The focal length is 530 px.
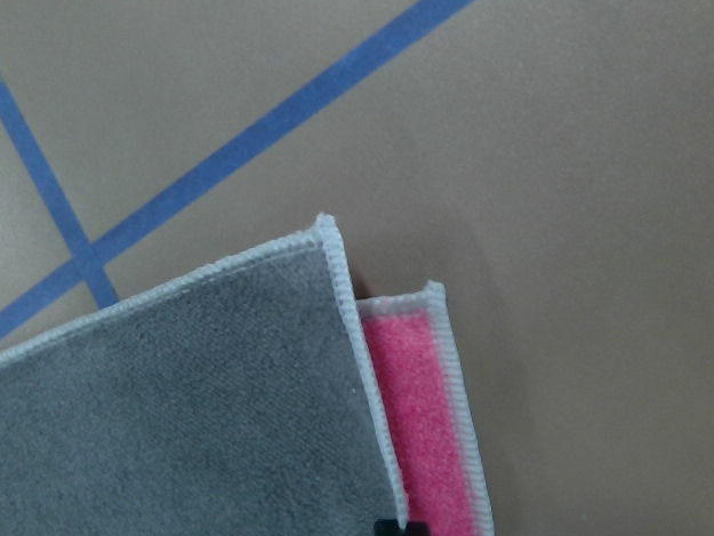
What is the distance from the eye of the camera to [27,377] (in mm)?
210

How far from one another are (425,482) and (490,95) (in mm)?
122

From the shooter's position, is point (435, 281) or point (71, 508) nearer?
point (435, 281)

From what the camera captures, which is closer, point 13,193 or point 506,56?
point 506,56

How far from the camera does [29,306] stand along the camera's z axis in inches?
8.49

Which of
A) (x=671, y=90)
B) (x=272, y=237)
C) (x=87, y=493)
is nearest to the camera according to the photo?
(x=671, y=90)

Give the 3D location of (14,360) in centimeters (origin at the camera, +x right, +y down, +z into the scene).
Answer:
(-13.8, 3.7, 21.2)

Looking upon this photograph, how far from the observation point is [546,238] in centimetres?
15.7

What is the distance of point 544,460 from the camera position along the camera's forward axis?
16.3cm

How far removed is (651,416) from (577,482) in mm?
30

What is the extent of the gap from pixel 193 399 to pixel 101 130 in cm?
10.7

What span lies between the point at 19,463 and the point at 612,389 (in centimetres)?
22.6

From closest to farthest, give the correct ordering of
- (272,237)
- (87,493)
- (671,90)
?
1. (671,90)
2. (272,237)
3. (87,493)

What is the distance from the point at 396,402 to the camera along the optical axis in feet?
0.554

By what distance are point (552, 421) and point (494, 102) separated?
99 mm

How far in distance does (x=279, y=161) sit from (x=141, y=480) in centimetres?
12.9

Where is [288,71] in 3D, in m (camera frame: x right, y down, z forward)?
(-0.023, -0.066, 0.176)

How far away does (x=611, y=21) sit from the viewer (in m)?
0.148

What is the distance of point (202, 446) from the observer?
0.188 m

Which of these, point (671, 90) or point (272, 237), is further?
point (272, 237)

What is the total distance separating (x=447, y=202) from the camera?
165mm

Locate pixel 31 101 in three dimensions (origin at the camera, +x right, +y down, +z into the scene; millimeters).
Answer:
(-129, -66, 208)

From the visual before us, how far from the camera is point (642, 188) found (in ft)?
0.490
